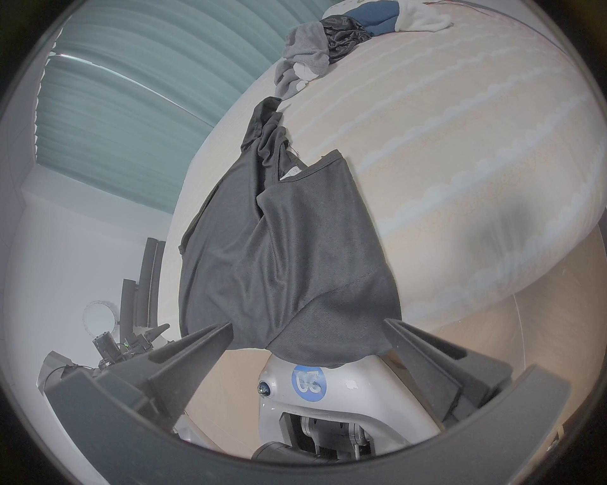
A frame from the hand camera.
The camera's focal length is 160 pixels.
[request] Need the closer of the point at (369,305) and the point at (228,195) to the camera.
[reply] the point at (369,305)
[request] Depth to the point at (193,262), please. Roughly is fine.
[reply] 383 millimetres
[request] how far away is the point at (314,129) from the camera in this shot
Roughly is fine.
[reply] 231 millimetres
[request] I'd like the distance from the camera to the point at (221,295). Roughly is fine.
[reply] 261 millimetres
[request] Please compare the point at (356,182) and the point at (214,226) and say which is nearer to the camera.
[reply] the point at (356,182)
